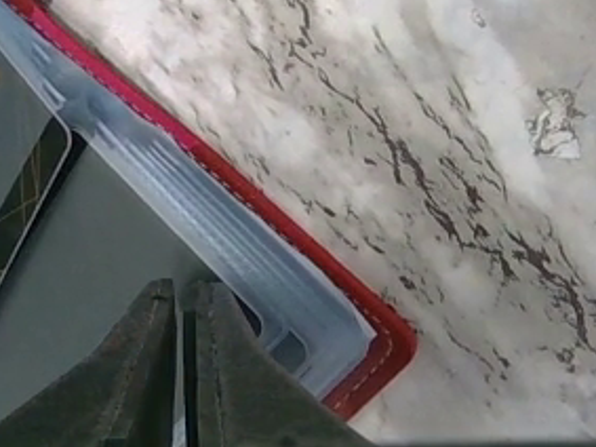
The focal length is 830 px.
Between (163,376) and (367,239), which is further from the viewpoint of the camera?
(367,239)

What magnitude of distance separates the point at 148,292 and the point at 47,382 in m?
0.06

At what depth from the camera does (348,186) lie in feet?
0.50

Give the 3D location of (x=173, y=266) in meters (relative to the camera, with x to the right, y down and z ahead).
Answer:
(-0.025, 0.008, 0.161)

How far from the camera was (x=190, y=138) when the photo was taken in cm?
16.3

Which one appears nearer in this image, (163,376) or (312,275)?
(163,376)

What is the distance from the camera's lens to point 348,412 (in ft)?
0.56

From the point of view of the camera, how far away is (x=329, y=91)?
148 mm

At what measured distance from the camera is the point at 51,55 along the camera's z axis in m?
0.16

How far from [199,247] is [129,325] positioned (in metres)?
0.04

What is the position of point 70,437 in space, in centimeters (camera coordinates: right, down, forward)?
(-2.2, 2.1, 7.9)

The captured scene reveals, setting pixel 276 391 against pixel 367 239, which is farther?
pixel 367 239

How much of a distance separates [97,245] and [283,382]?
0.08 meters

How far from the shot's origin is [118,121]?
0.531 ft

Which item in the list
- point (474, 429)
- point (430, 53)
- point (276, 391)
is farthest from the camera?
point (474, 429)

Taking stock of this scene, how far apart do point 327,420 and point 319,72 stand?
7.8cm

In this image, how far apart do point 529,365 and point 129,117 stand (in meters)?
0.09

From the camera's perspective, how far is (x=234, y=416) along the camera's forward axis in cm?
8.5

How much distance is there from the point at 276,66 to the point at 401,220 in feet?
0.12

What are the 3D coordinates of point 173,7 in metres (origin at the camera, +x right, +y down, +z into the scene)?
(-0.024, -0.041, 0.154)

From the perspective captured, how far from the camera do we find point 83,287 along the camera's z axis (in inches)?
6.81

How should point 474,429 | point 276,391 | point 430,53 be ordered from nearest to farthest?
point 276,391
point 430,53
point 474,429

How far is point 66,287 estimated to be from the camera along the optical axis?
0.575ft
